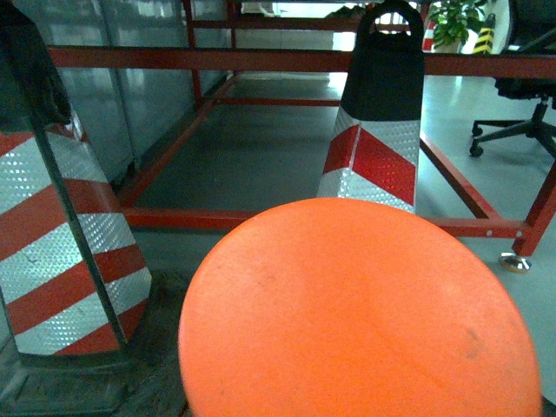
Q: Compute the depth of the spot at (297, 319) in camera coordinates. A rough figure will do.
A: Approx. 0.07 m
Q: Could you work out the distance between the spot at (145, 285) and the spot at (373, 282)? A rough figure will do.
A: Approx. 0.75 m
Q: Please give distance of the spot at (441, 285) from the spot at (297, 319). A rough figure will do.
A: Approx. 0.03 m
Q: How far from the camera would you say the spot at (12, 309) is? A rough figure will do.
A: Approx. 0.58 m
